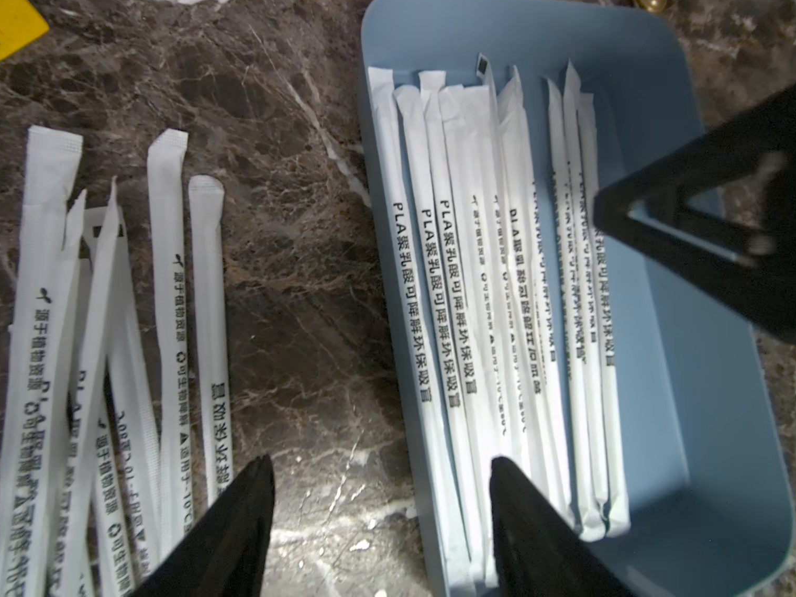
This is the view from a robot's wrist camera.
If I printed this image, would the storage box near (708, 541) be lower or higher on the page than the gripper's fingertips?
Lower.
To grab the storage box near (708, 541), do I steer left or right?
Right.
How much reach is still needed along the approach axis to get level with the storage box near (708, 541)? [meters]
0.041 meters.
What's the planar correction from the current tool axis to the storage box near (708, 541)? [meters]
0.173 meters right; 0.109 meters down.
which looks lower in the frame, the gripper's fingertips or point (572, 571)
Point (572, 571).
